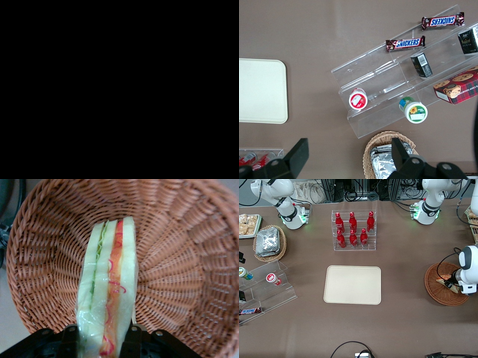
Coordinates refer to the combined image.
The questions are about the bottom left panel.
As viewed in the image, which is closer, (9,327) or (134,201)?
(134,201)

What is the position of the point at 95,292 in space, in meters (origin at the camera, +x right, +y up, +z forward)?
(-0.022, -0.020, 0.126)

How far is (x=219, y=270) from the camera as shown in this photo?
0.165 m

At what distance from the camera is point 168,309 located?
0.207 m

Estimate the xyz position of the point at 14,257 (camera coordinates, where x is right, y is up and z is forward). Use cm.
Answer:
(-13.5, 1.7, 18.3)

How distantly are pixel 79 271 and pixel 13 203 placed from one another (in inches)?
5.73

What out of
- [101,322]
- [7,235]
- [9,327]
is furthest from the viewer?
[9,327]

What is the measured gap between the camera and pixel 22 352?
0.315ft

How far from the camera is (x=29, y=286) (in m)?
0.206

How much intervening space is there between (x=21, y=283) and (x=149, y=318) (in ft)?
0.617

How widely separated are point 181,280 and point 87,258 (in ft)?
0.413

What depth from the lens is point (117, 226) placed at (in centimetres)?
16.7

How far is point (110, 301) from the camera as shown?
0.406 ft

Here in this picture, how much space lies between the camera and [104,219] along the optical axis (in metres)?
0.194

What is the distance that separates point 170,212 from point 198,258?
0.067 m

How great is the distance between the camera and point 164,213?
17.8 centimetres

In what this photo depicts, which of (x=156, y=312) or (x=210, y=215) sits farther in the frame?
(x=156, y=312)
